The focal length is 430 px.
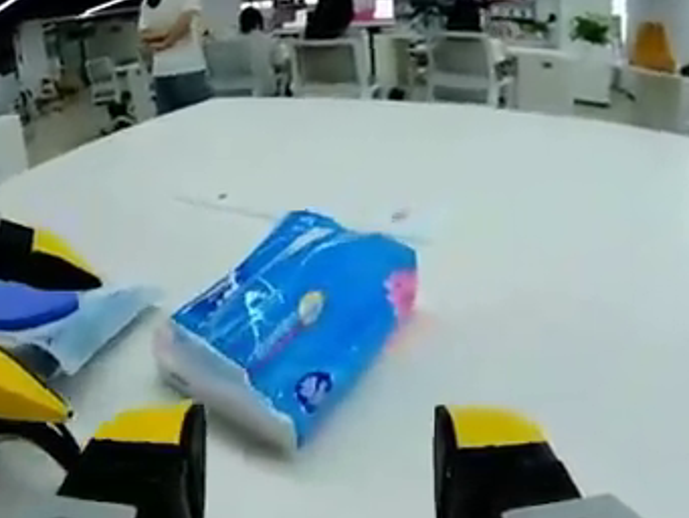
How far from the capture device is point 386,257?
245 millimetres

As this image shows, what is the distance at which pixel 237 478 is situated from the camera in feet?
0.581

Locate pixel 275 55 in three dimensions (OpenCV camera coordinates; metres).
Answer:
(-0.515, -1.558, 2.991)

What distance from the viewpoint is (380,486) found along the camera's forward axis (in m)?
0.174

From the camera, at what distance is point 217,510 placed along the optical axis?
16.1cm

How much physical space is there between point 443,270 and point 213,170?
0.357 meters

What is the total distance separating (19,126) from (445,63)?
2.457 metres

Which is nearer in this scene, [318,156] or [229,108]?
[318,156]

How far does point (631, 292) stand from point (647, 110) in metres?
3.335

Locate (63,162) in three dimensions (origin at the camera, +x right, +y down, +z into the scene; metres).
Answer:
(-0.514, -0.167, 0.646)

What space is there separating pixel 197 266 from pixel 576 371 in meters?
0.291

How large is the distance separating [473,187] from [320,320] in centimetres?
31.8

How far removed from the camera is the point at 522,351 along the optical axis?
0.797ft

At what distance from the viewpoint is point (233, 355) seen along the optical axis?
0.575 feet

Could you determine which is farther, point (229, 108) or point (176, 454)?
point (229, 108)

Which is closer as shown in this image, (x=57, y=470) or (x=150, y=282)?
(x=57, y=470)

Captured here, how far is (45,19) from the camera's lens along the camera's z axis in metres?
3.742

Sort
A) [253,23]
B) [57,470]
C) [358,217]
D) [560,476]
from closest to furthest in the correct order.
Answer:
1. [560,476]
2. [57,470]
3. [358,217]
4. [253,23]

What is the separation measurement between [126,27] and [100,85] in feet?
4.950

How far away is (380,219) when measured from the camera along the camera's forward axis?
402 mm

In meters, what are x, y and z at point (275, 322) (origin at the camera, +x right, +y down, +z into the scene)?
(-0.030, 0.029, 0.188)

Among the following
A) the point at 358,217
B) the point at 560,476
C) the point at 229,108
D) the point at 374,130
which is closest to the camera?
the point at 560,476

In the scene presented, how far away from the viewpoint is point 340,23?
2308 mm
